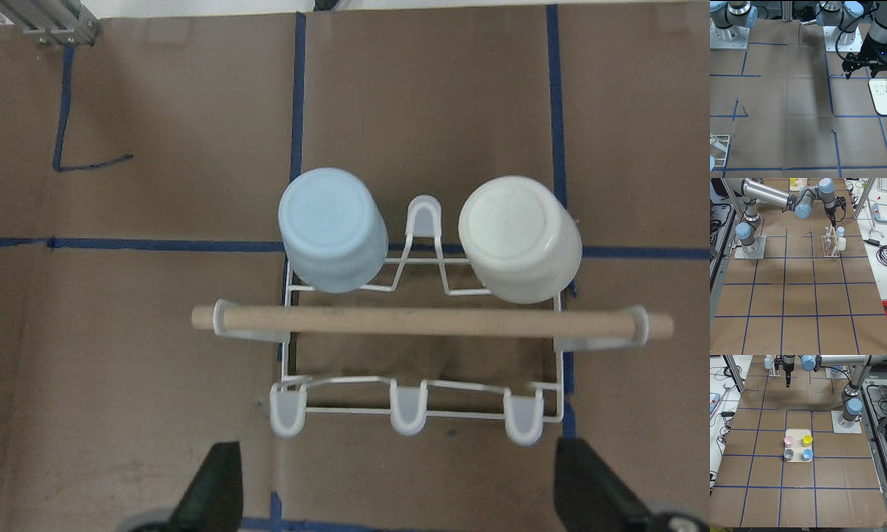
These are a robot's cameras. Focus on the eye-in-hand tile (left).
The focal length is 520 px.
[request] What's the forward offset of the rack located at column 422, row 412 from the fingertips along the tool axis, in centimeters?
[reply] About 11.6 centimeters
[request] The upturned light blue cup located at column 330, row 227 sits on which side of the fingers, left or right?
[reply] Left
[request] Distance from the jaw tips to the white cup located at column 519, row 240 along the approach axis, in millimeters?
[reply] About 143 millimeters
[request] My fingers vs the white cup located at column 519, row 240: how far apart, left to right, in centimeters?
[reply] 8.1 centimeters right
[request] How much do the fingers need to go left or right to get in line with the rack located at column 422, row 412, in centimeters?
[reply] 2.3 centimeters right
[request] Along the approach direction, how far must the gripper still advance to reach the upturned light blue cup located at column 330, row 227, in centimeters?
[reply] About 15.1 centimeters
